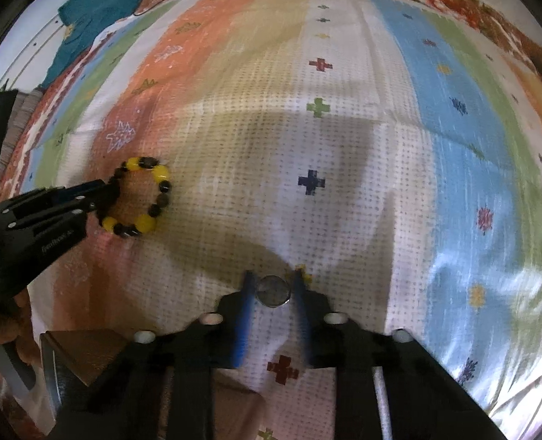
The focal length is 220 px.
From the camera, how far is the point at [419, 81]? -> ~142 mm
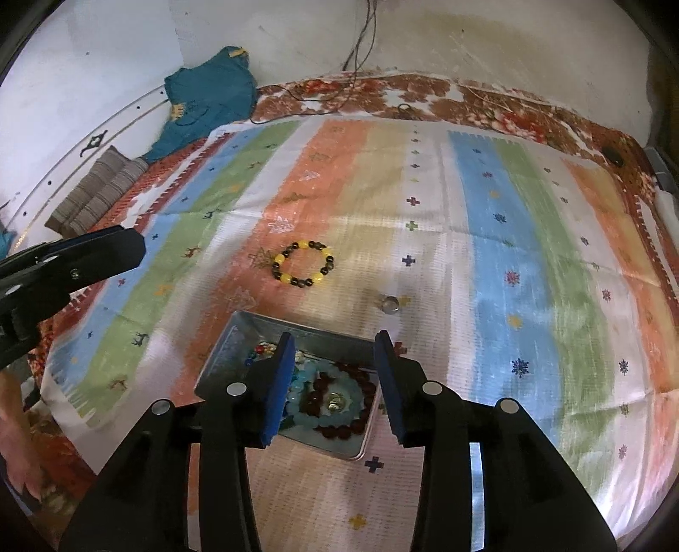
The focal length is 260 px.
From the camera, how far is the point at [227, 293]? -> ~310 mm
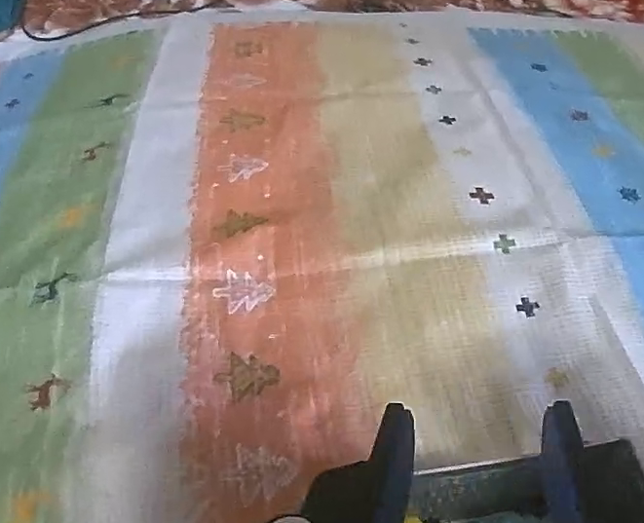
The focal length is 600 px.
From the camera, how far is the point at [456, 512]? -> ~278 mm
